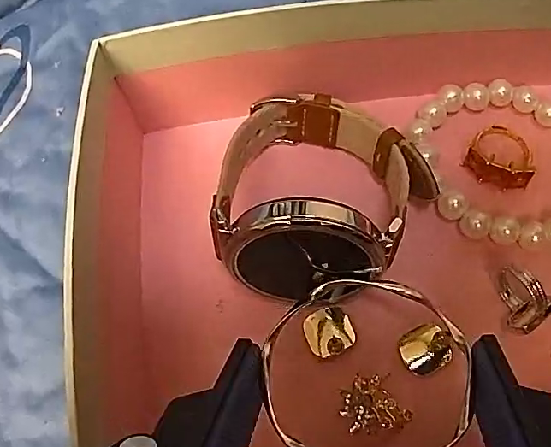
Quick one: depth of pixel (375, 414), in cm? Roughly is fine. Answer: About 14 centimetres.
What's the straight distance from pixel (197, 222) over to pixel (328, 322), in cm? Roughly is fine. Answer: About 5 centimetres.
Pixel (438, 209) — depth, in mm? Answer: About 155 millimetres.
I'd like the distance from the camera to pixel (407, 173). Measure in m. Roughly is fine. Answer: About 0.14 metres.
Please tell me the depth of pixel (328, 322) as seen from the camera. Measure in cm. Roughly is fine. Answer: About 15 centimetres.
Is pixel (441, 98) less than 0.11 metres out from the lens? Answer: No.
